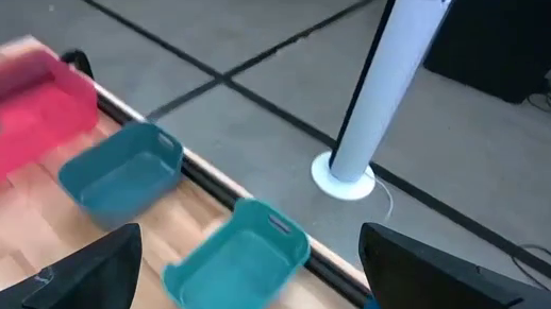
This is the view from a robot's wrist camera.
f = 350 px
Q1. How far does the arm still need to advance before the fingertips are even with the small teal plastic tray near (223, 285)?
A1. 24.5 cm

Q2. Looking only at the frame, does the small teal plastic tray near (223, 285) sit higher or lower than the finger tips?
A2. lower

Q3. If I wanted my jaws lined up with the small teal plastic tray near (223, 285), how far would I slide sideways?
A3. 1.4 cm left

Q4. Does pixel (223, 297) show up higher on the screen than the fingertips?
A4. no

